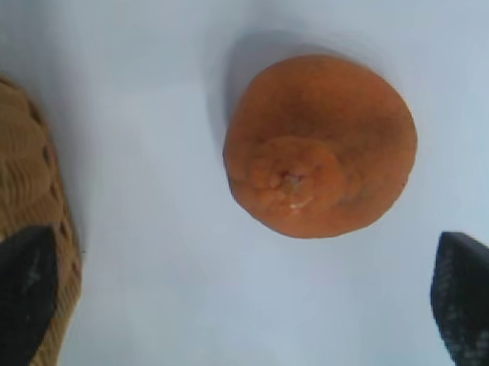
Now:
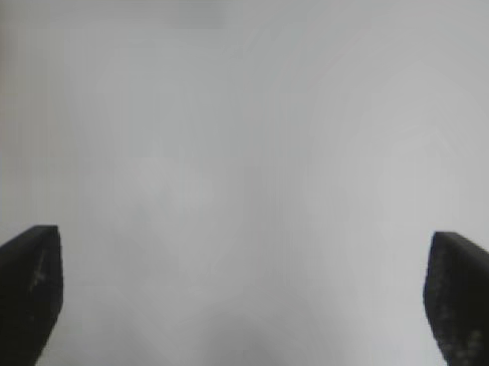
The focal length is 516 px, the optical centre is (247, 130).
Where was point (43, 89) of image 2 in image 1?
[138, 206]
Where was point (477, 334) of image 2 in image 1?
on the gripper
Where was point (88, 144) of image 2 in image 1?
[186, 259]
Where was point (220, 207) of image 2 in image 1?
[332, 322]
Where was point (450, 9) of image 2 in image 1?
out of view
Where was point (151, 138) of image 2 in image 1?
[250, 251]
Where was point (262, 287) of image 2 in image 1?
out of view
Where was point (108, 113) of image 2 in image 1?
[205, 227]
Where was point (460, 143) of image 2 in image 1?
out of view
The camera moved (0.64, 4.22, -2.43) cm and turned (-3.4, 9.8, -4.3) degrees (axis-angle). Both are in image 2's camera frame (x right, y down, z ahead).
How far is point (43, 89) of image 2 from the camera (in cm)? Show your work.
Match in image 1: (138, 206)
Lens distortion: small
Corrected for the turn = (138, 206) rotated by (3.4, -9.8, 4.3) degrees = (38, 166)
Shift in y = 166 - 89 = 77 px
Pixels from centre = 166 - 130 = 36 px
Depth = (focal length · move down - pixels from centre · move ahead) / shift = (516 · 4.22 - 36 · (-2.43)) / 77 = (2177.52 - (-87.48)) / 77 = 2265 / 77 = 29.4 cm
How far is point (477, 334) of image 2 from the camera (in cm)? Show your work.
Match in image 1: it moves with the camera, so can't triangulate
Estimated depth ≈ 10.1 cm
